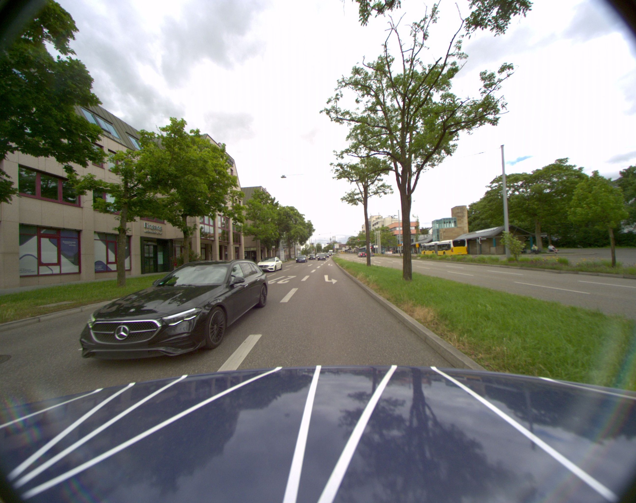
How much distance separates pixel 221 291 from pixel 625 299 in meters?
12.1

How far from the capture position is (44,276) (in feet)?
44.2

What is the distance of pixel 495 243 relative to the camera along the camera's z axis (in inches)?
1459

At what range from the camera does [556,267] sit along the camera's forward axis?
14796 millimetres

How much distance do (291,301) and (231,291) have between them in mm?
3511

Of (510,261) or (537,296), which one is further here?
(510,261)

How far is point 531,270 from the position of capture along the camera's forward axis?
16.4 m

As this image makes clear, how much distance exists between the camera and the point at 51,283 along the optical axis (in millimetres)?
13815

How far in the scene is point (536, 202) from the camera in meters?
30.9

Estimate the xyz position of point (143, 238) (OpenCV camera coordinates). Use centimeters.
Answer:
(-1556, -137, 1973)

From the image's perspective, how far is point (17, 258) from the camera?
12028 millimetres

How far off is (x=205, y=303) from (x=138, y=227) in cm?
2107

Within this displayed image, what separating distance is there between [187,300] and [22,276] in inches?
650

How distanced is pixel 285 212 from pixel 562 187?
139 ft

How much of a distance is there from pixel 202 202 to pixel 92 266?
871 cm

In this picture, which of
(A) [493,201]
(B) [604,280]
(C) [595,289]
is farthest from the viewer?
(A) [493,201]

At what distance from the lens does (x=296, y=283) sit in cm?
1323

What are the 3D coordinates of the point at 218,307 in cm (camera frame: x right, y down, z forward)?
(-188, 100, 417)

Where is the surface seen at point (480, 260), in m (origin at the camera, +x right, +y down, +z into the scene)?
(16.53, 0.71, 22.84)

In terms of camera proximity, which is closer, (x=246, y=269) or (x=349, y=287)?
(x=246, y=269)

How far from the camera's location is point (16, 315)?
626 cm

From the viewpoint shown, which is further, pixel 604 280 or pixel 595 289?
pixel 604 280

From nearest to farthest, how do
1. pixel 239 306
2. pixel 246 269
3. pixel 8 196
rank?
pixel 239 306
pixel 246 269
pixel 8 196
